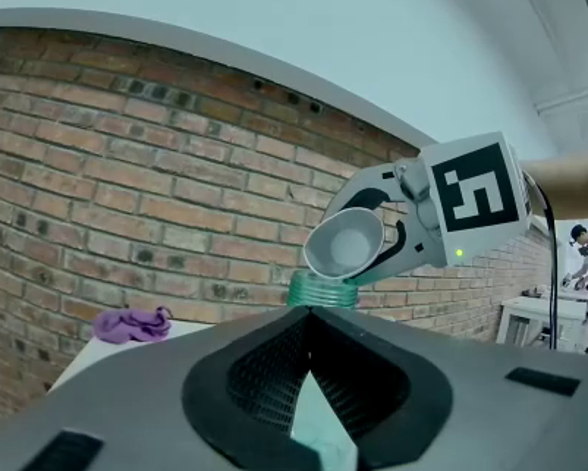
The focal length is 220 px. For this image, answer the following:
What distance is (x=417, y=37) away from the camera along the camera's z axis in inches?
24.30

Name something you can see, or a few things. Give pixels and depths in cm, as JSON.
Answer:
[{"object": "cup", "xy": [345, 242], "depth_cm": 22.8}]

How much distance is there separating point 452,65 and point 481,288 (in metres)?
1.247

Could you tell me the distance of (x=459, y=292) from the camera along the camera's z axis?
97.6 centimetres

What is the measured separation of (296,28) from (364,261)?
62.2 cm

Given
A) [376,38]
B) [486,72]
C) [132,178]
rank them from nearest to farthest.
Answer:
[132,178], [376,38], [486,72]

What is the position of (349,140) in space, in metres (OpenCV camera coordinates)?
(0.186, -0.316, 0.679)

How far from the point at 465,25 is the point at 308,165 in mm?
1587

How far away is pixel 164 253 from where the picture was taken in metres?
0.510

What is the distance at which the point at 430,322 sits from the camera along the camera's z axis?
890 mm

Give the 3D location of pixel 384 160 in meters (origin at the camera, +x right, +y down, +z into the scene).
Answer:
(0.333, -0.269, 0.739)

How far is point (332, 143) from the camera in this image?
0.656 meters

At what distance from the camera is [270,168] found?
0.591 meters

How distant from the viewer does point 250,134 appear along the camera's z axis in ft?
1.848

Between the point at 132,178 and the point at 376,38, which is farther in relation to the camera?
the point at 376,38

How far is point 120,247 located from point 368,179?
0.567 meters

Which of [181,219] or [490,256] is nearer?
[181,219]

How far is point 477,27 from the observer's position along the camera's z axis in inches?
35.45
